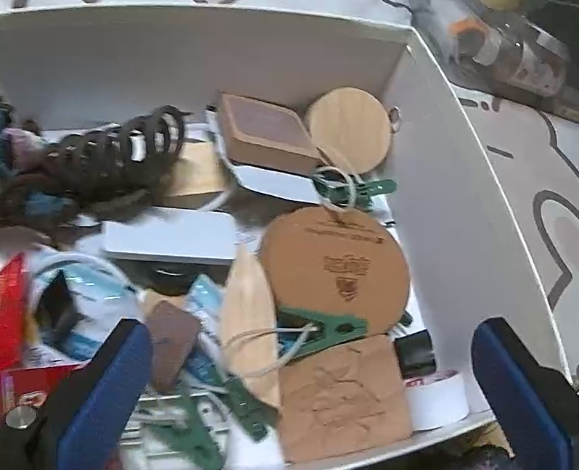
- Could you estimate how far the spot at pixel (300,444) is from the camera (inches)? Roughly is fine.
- 9 inches.
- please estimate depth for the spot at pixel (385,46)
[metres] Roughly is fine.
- 0.31 metres.
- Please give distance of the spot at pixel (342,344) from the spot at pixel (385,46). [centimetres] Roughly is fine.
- 21 centimetres.
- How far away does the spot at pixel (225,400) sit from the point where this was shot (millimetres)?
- 230 millimetres.
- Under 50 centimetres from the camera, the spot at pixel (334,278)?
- Yes.
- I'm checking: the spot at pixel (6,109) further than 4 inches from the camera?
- Yes.
